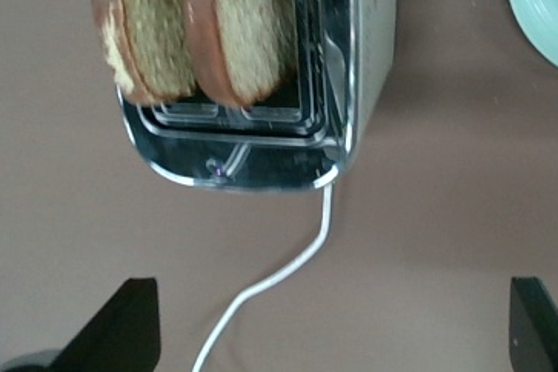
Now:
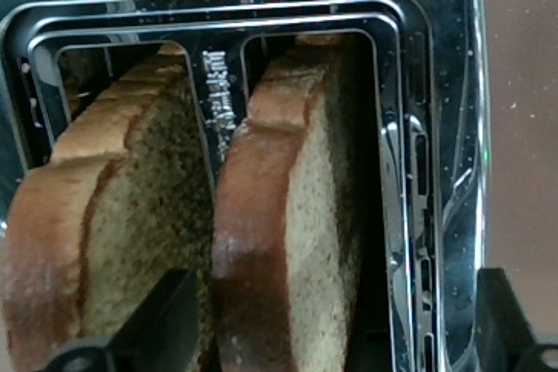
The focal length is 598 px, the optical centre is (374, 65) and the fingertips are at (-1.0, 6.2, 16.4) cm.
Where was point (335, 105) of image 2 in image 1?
out of view
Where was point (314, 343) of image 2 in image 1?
[238, 33]
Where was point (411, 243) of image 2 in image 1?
[307, 5]
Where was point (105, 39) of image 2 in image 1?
out of view
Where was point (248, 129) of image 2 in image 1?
out of view
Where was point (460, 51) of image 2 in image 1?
out of view
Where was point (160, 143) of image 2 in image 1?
out of view
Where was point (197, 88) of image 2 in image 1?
out of view
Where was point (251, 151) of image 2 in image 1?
out of view
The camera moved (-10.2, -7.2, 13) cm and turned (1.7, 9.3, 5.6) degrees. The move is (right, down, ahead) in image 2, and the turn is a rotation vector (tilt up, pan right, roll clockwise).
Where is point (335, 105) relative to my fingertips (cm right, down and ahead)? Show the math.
Match in image 1: out of view, so can't triangulate
Estimated depth ≈ 18.2 cm
Right of the camera = (x - centre x) * depth / focal length = (335 - 374) * 18.2 / 598 = -1.2 cm
Down from the camera = (y - centre y) * depth / focal length = (105 - 65) * 18.2 / 598 = 1.2 cm
Offset = (right, down, depth) - fingertips = (-1.2, 1.2, 18.2) - (-1.0, 6.2, 16.4) = (-0.2, -5.0, 1.8) cm
If I closed now, would that point be between the fingertips? no
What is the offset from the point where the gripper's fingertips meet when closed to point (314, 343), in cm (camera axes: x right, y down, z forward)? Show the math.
Match in image 1: (238, 33)
Lens distortion: small
Without the rotation = (238, 33) rotated by (-1.7, -9.3, -5.6) degrees = (130, 69)
Disparity in y = 69 - 343 = -274 px
Pixels from centre = 69 - 65 = 4 px
Depth = (focal length * move down - pixels from centre * move ahead) / disparity = (598 * (-7.2) - 4 * 13) / (-274) = (-4305.6 - 52) / (-274) = -4357.6 / (-274) = 15.9 cm
Right of the camera = (x - centre x) * depth / focal length = (314 - 374) * 15.9 / 598 = -1.6 cm
Down from the camera = (y - centre y) * depth / focal length = (343 - 65) * 15.9 / 598 = 7.4 cm
Offset = (right, down, depth) - fingertips = (-1.6, 7.4, 15.9) - (-1.0, 6.2, 16.4) = (-0.6, 1.2, -0.5) cm
If I closed now, would that point be between the fingertips? maybe
